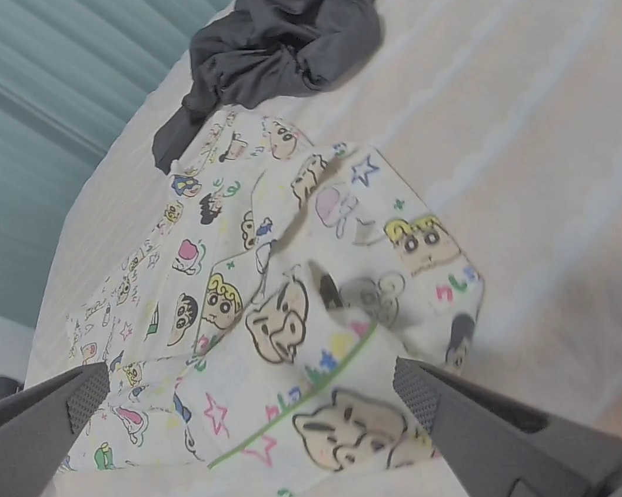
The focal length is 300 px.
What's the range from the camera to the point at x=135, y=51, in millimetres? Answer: 1133
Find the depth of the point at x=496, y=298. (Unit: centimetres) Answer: 15.1
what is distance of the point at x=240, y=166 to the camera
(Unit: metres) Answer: 0.309
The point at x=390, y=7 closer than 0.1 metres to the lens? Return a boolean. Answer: false
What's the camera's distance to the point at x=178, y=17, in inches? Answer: 44.9
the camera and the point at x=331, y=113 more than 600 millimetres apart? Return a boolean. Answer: false
